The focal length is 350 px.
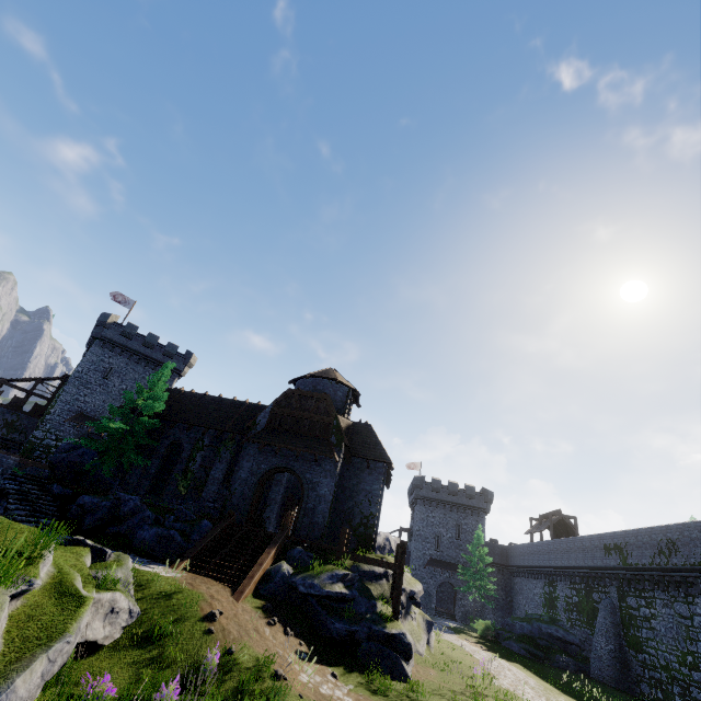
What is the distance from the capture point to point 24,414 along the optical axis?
122ft

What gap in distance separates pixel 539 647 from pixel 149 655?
34.2m

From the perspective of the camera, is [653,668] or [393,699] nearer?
[393,699]

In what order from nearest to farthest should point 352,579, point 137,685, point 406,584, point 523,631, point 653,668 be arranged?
point 137,685
point 352,579
point 406,584
point 653,668
point 523,631

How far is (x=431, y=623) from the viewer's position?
2078 centimetres

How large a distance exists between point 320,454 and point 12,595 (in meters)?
15.9

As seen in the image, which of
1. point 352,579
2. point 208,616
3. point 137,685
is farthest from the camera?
point 352,579

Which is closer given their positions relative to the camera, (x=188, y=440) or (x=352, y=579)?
(x=352, y=579)

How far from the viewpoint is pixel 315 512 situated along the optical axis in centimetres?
2062

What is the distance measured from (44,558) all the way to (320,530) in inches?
575

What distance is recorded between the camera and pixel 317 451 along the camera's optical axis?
857 inches

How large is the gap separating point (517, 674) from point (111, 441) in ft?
95.7

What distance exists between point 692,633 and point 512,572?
31.4 metres

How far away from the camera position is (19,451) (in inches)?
1412

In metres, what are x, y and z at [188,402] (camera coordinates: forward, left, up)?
(28.94, 13.34, -4.30)

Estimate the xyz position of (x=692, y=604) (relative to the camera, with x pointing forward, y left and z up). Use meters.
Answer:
(21.48, -20.98, -15.54)

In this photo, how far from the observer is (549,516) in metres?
42.0

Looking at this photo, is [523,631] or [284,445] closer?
[284,445]

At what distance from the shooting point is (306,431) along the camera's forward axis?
2331 centimetres

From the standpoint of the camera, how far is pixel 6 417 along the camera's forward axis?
116 feet

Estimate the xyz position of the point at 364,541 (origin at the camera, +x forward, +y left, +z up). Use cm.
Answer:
(2239, -87, -1221)

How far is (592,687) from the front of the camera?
2331 centimetres

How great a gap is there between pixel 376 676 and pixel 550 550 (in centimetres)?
3488
